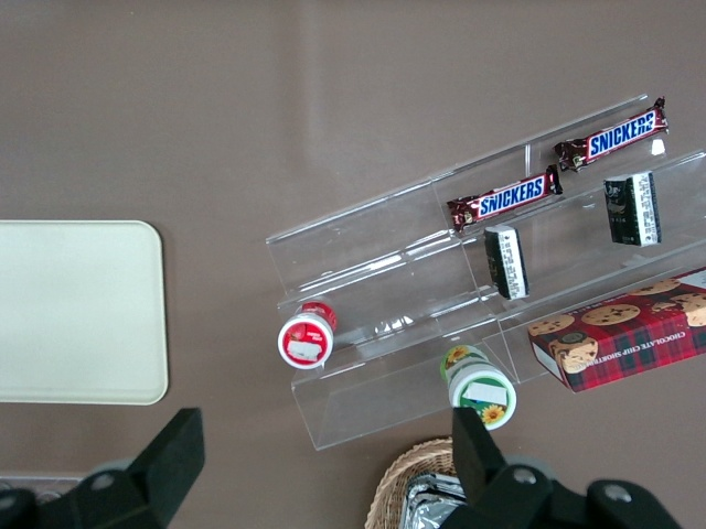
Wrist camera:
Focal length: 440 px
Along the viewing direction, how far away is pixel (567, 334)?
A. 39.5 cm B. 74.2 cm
A. 39.5 cm
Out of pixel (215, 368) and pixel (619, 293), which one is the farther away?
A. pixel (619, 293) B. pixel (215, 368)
B. pixel (215, 368)
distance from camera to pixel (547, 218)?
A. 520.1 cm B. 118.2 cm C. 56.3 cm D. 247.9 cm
C. 56.3 cm
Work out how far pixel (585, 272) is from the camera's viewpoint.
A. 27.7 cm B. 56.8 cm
B. 56.8 cm
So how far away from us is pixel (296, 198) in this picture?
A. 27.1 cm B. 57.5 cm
B. 57.5 cm
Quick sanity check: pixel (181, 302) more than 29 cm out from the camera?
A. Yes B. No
A. Yes
